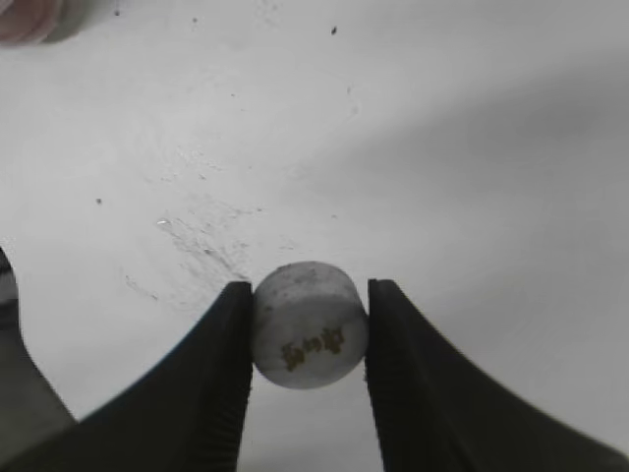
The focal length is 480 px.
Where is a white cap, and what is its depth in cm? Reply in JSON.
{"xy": [308, 324], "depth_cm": 10.8}
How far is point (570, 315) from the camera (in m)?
0.259
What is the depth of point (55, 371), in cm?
29.7
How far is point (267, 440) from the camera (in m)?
0.298
